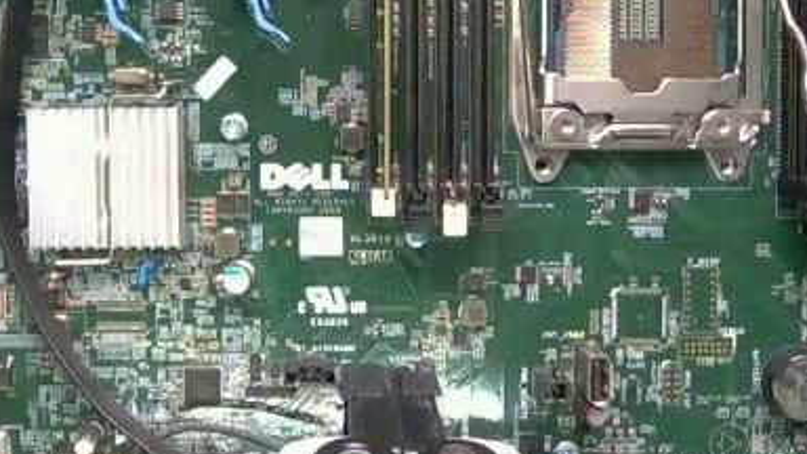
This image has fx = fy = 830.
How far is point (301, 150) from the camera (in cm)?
24.9
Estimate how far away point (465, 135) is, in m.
0.25
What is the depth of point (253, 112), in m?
0.25
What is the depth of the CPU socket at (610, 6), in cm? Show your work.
Physical span ≈ 7.7 cm
Edges: (509, 8), (763, 5)
Apparent span = √((763 - 509)² + (8 - 5)²) = 254 px
Distance from the camera = focal length × physical span / apparent span = 830 × 7.7 / 254 = 25.2 cm
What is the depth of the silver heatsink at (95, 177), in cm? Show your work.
Physical span ≈ 4.5 cm
Edges: (27, 179), (181, 176)
Apparent span = √((181 - 27)² + (179 - 176)²) = 154 px
Distance from the camera = focal length × physical span / apparent span = 830 × 4.5 / 154 = 24.3 cm
